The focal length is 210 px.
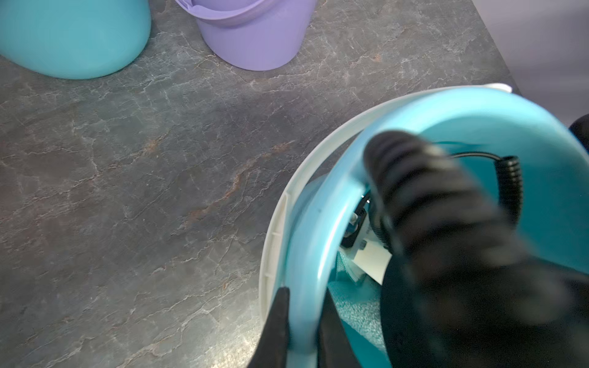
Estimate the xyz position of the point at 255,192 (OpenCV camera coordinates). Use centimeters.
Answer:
(-5.5, 1.4, 27.5)

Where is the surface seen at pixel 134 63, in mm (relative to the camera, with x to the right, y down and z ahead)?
(-220, -149, 278)

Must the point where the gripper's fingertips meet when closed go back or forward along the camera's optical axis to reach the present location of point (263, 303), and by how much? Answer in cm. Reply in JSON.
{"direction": "forward", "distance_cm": 4.0}

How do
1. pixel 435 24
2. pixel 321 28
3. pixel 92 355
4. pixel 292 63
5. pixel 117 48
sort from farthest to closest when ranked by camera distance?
1. pixel 435 24
2. pixel 321 28
3. pixel 292 63
4. pixel 117 48
5. pixel 92 355

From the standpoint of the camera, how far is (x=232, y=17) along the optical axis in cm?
19.9

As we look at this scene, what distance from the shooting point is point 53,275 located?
0.709 ft

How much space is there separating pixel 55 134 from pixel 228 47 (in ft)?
0.740

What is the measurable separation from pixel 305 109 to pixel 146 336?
12.84 inches

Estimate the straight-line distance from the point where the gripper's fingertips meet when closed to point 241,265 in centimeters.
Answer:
17.8

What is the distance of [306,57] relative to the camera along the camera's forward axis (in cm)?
33.7

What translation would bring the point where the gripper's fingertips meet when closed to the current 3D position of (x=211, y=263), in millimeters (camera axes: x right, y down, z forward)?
(-102, 41, 152)

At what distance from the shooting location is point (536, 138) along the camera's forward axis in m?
0.110

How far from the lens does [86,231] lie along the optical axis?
0.229 metres

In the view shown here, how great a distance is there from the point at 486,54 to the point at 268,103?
479mm

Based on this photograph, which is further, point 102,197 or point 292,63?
point 292,63

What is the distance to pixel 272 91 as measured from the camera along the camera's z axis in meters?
0.312

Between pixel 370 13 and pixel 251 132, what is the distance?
321 millimetres

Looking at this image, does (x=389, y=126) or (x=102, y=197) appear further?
(x=102, y=197)

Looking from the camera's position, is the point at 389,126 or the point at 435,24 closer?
the point at 389,126

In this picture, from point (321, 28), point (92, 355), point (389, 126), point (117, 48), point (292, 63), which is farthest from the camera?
point (321, 28)

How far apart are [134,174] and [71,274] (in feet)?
0.370

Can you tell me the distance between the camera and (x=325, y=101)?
12.87 inches

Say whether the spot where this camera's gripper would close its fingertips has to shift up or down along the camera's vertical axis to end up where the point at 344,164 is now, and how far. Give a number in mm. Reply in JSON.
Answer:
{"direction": "up", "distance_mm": 57}

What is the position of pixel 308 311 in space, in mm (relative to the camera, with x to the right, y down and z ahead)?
(4, 43, 72)

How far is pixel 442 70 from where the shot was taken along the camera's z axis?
1.301 feet

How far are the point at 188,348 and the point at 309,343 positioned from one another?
22.9 centimetres

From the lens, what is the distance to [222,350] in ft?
0.758
